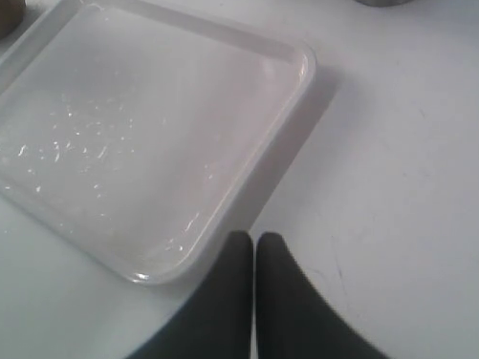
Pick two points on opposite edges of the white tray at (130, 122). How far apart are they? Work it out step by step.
Physical span ≈ 18.1 cm
Edge pixels: (60, 233), (201, 15)
Span in the image = √((201 - 60)² + (233 - 15)²) = 260 px
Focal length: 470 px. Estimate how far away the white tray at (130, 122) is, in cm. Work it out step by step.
Depth = focal length · physical span / span in the image = 470 · 18.1 / 260 = 32.7 cm
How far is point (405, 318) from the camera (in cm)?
21.9
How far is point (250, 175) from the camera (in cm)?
26.9
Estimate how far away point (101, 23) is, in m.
0.391
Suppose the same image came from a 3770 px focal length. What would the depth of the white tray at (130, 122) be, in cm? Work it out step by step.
Depth = focal length · physical span / span in the image = 3770 · 18.1 / 260 = 262.4 cm
